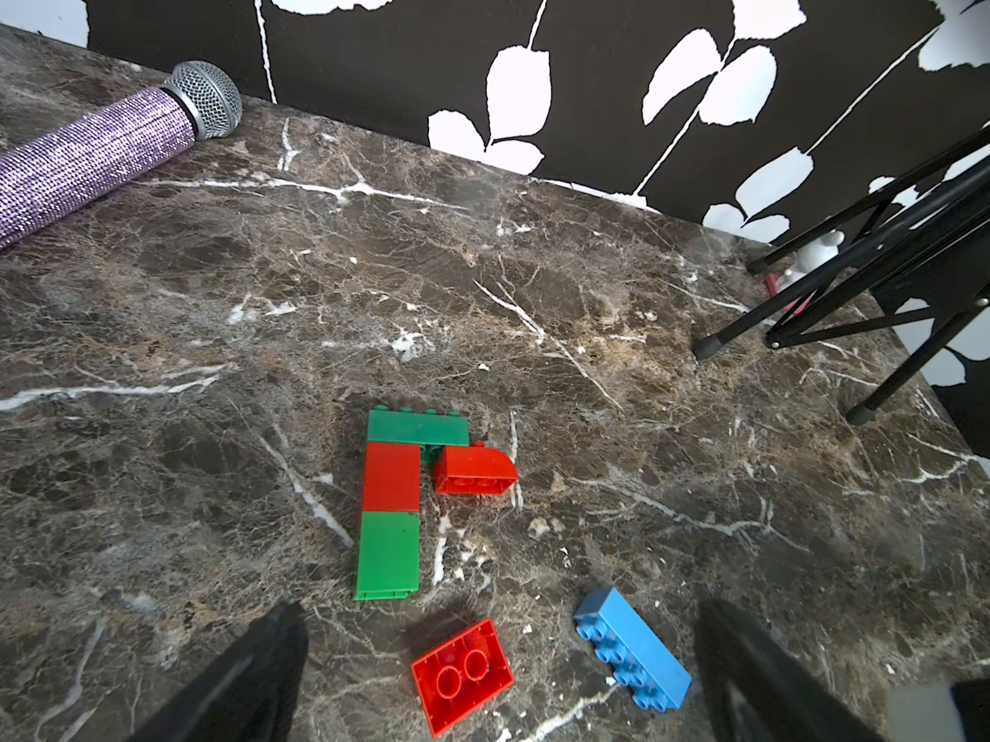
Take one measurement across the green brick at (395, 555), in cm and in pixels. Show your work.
Physical size: about 3.1 cm
Edge pixels: (359, 555), (419, 556)
Size in the image = sqrt((419 - 359)^2 + (556 - 555)^2) = 60 px
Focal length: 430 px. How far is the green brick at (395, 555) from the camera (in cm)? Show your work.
Distance from the camera = focal length * physical size / size in the image = 430 * 3.1 / 60 = 22.2 cm
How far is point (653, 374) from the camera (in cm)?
41.3
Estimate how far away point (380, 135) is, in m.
0.449
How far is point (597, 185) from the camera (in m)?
0.561
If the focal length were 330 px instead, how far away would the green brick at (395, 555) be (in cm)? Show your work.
Distance from the camera = focal length * physical size / size in the image = 330 * 3.1 / 60 = 17.1 cm
